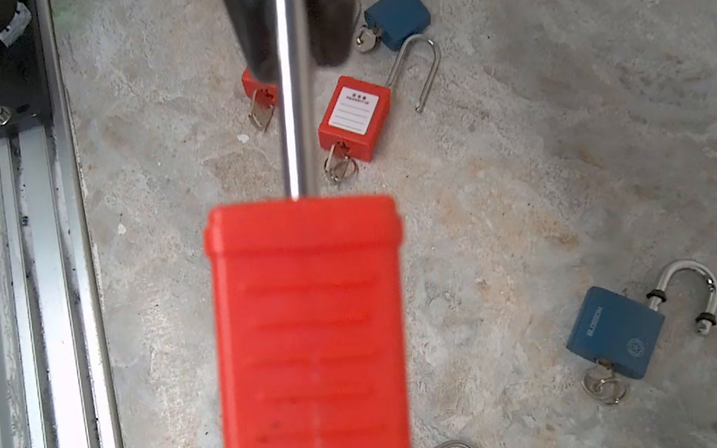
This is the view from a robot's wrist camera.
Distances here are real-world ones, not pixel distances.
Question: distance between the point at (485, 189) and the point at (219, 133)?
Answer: Around 202 mm

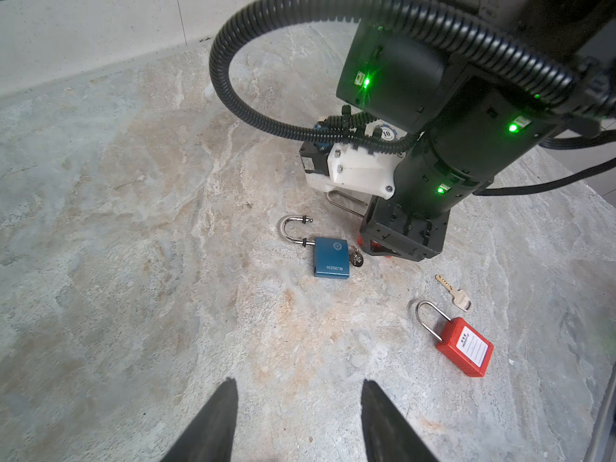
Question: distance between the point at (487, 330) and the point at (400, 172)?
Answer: Around 229 mm

